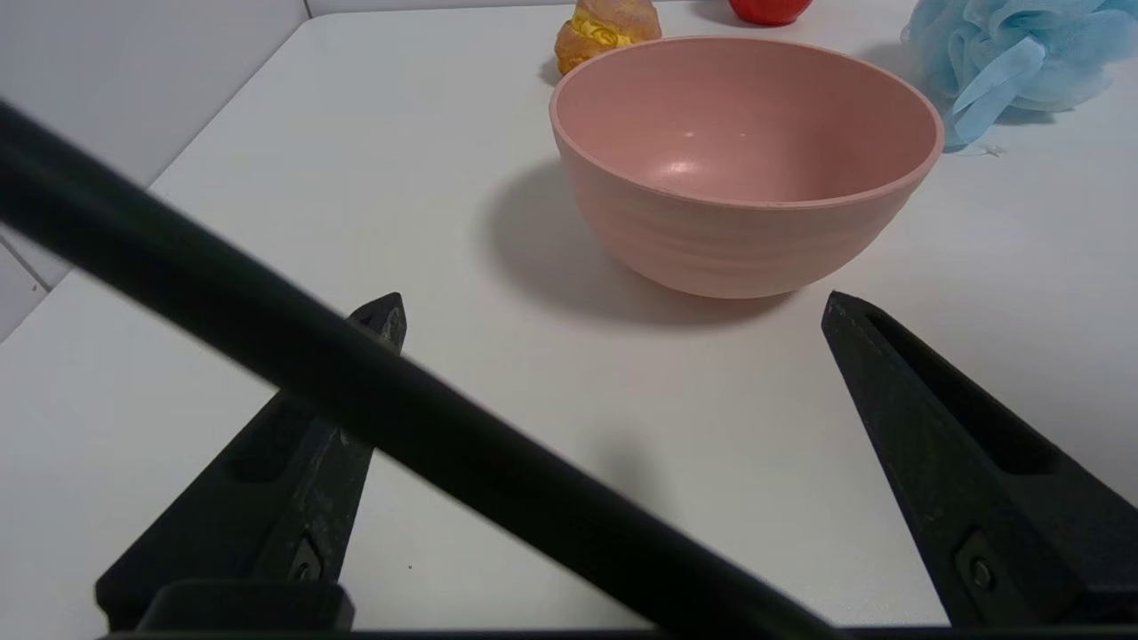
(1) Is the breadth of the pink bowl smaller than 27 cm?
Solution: Yep.
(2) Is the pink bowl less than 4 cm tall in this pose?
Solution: Nope.
